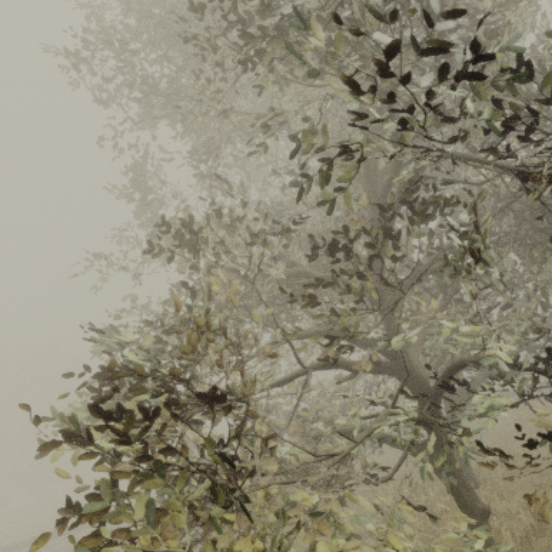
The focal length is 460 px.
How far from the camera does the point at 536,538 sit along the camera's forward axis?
8.90m

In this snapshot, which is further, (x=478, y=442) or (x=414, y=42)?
(x=478, y=442)

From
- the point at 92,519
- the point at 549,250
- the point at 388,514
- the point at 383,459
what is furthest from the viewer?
the point at 383,459

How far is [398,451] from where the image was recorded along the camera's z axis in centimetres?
2160

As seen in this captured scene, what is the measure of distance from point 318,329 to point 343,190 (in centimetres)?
542

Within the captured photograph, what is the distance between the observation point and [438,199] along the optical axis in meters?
5.07

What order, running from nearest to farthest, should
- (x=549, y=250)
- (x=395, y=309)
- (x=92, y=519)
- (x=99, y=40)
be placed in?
(x=92, y=519) → (x=395, y=309) → (x=549, y=250) → (x=99, y=40)

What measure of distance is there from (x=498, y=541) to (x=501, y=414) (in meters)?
5.04

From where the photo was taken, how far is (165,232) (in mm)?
6325

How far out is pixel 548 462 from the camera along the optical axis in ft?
41.7

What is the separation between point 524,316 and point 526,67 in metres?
6.81

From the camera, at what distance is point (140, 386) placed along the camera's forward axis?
4082 mm

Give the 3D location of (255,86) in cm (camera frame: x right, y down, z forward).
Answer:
(-22, -212, 490)

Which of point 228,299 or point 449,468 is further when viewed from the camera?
point 449,468

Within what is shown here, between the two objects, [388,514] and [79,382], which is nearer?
[388,514]

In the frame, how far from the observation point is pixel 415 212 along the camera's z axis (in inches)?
202

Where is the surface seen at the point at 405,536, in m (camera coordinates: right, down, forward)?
(1.07, 2.05, 3.92)

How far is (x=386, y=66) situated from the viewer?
2.20 m

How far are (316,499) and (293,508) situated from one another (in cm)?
39

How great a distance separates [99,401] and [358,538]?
2422mm

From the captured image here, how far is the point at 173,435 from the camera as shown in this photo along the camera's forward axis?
4626 mm
